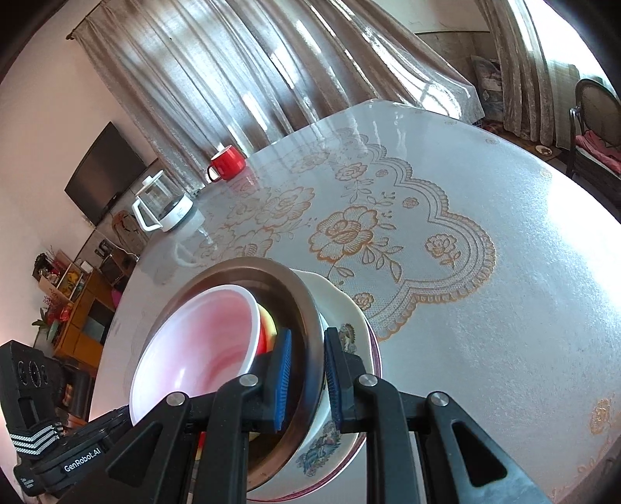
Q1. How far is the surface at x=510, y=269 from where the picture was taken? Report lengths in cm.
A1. 15.0

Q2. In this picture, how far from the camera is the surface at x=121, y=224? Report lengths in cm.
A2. 182.7

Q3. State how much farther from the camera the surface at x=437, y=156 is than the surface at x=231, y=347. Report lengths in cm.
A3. 13.0

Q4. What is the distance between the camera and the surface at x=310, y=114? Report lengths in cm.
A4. 148.1

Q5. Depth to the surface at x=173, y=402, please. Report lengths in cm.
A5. 6.3

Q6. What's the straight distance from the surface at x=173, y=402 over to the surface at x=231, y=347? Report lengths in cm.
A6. 9.9

